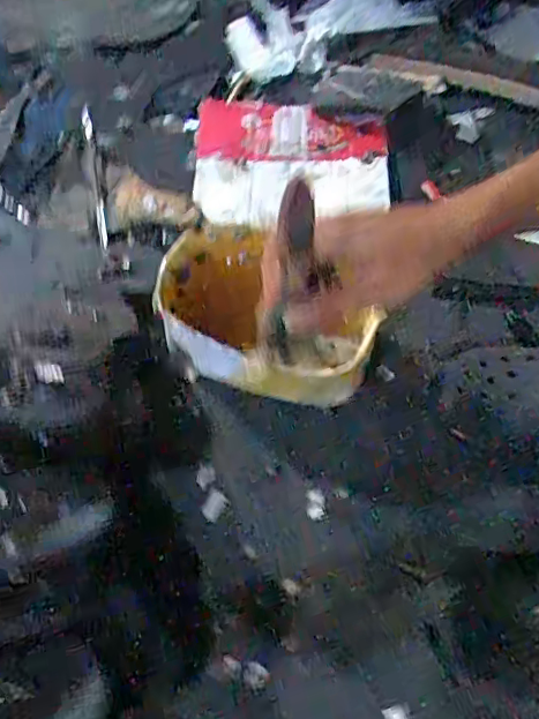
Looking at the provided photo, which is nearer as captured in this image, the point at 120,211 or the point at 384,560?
the point at 384,560

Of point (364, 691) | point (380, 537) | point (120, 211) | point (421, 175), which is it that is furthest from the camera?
point (421, 175)

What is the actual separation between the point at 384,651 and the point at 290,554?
0.108 m

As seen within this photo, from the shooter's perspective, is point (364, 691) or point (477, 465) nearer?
point (364, 691)

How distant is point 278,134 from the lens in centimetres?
78.7

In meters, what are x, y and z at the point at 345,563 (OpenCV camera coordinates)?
(0.066, 0.178, 0.558)

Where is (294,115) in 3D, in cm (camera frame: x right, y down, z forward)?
(3.2, -30.4, 80.1)

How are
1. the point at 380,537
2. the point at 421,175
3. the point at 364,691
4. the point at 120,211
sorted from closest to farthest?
1. the point at 364,691
2. the point at 380,537
3. the point at 120,211
4. the point at 421,175

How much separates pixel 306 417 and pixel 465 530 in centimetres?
16.8

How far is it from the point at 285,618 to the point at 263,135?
549 millimetres

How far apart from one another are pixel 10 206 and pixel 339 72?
1.471ft

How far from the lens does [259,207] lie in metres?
0.722

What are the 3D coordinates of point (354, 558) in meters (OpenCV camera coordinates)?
(0.075, 0.173, 0.560)

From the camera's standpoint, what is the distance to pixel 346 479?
0.578 meters

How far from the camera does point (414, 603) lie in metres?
0.538

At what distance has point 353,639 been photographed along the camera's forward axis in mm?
530

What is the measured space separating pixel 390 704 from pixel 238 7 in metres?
0.834

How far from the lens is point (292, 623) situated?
53.6 centimetres

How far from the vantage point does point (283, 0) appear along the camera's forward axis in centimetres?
88.5

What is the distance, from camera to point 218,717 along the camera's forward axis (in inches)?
19.44

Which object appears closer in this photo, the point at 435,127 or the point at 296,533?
the point at 296,533

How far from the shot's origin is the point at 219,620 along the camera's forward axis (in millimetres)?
531

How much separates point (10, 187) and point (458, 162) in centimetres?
55.2
